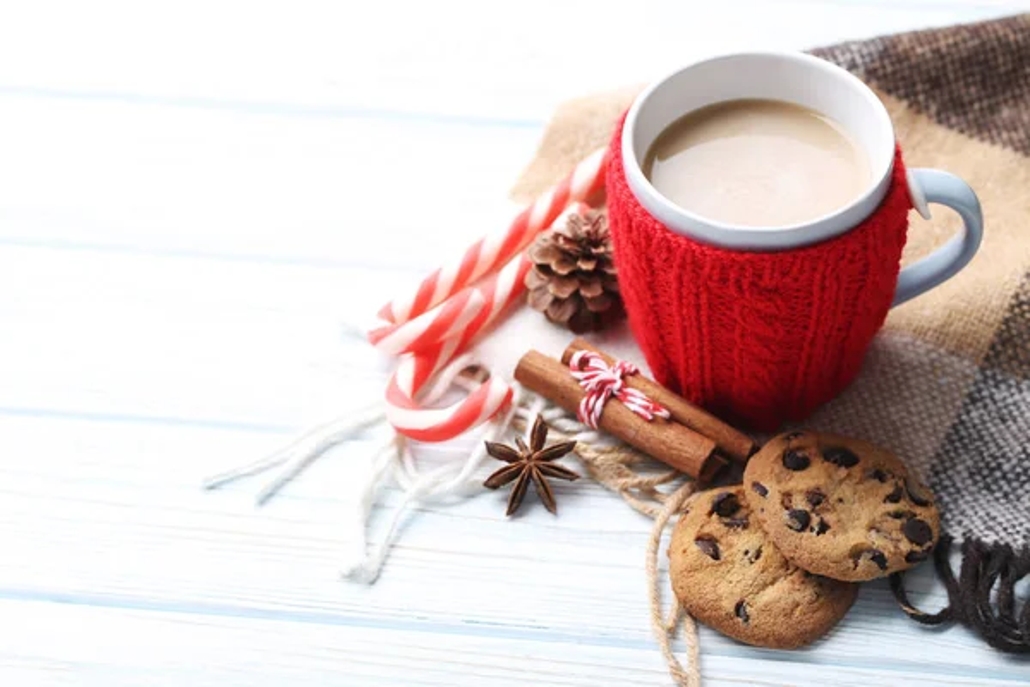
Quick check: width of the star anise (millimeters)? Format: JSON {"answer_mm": 31}
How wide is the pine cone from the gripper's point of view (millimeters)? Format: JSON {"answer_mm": 40}
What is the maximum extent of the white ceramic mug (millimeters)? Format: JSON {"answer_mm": 116}
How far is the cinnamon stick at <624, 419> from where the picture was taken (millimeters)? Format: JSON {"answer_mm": 655}
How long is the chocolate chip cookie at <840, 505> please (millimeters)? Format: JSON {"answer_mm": 62}
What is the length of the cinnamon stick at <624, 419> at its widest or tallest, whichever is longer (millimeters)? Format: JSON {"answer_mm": 73}
